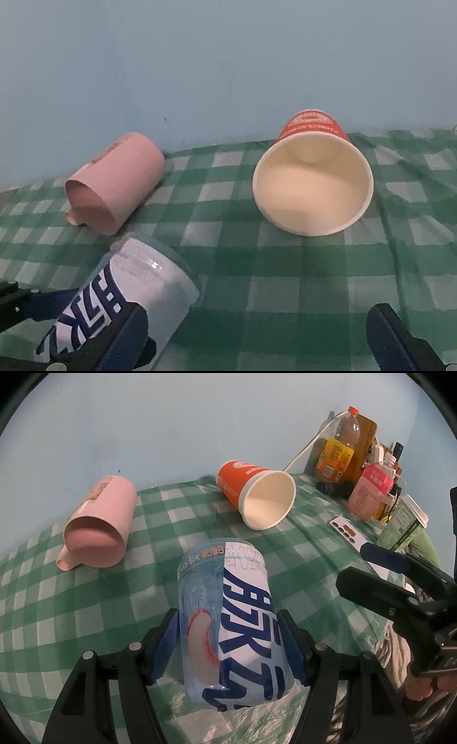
Is the gap between the camera and the pink plastic mug near (115, 183) smaller than 20 cm? No.
distance camera pixel (444, 106)
A rough figure will do. 31 cm.
distance from camera to pixel (216, 358)? A rough figure will do. 18 cm.
The pink plastic mug near (115, 183) to pixel (430, 210), how far? A rough figure will do. 28 cm.
Could you estimate how far pixel (195, 131) is from the camera? A rough figure will do. 40 cm.
How do pixel (309, 79) and pixel (430, 210) compare, which is closer to the camera? Pixel (430, 210).
Work out how far pixel (313, 162) is from the camera's viewpoint. A rough figure will do. 24 cm.
